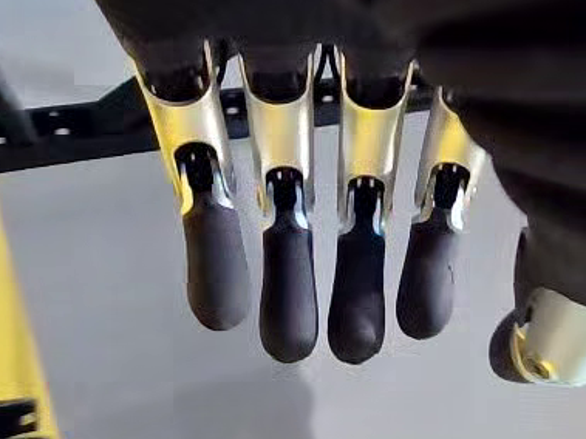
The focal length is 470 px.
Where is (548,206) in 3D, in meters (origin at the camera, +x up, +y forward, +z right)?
(0.002, 0.063, 0.037)

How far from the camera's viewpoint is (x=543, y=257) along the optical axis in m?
0.072

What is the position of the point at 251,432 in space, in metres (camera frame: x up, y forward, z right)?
(-0.306, 0.665, -0.061)

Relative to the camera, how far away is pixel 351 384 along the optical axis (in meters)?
0.720

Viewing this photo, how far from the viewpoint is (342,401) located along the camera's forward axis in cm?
70.7

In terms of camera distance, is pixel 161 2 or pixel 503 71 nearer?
pixel 503 71

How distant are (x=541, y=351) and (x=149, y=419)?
651mm

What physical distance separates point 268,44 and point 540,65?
4.7 centimetres

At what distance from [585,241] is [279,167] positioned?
0.094 meters

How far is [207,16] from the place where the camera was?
81mm

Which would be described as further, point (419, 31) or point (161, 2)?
point (161, 2)

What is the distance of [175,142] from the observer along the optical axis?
0.429 feet

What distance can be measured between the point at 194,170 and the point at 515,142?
95mm

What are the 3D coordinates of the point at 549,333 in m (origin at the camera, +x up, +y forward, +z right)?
(-0.021, 0.079, 0.048)

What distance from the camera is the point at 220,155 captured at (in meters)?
0.135

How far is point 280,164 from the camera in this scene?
141 millimetres

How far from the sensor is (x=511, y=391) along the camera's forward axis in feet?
2.543

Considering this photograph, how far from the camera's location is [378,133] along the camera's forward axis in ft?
0.426

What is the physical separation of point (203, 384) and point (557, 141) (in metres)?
0.683
